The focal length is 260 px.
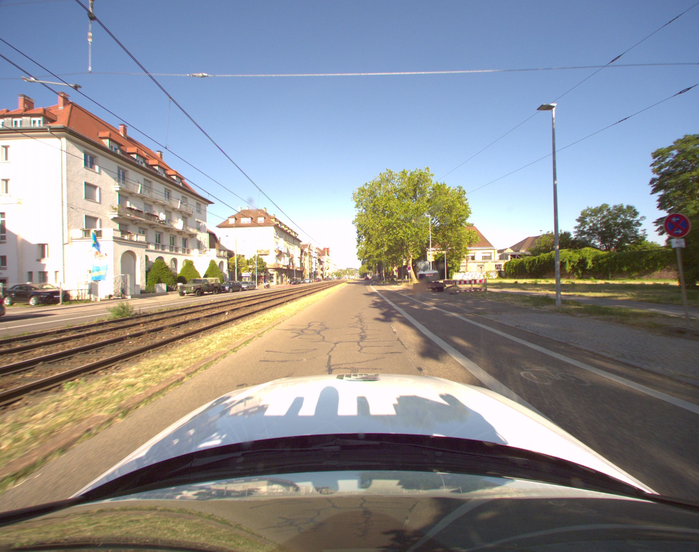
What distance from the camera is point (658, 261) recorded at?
104ft

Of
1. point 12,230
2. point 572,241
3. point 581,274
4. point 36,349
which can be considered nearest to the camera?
point 36,349

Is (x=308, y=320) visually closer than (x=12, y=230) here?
Yes

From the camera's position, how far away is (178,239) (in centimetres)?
4103

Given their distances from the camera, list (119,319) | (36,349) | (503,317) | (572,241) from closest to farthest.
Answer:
(36,349) < (503,317) < (119,319) < (572,241)

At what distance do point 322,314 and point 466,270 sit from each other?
5271 centimetres

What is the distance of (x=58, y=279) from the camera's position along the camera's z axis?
25.3 m

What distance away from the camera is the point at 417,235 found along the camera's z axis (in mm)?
34855

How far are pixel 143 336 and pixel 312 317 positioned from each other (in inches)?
197

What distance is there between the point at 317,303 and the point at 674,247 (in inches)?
951

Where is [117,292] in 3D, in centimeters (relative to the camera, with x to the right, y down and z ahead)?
(-2348, 173, 2592)

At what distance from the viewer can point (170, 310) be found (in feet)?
45.6

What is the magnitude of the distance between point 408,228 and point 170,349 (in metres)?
30.8

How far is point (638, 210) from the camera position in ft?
141

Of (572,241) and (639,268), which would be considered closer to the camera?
(639,268)

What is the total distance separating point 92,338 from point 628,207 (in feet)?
213

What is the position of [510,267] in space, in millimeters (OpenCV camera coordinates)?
(30914, -1300, 51799)

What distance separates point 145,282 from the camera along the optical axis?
29674mm

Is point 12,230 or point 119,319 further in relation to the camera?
point 12,230

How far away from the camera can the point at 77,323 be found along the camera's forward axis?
10.7m

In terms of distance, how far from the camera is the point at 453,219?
3350cm

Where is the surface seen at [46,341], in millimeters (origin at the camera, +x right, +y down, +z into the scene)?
(-7601, 1645, 6457)

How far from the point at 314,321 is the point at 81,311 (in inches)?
701
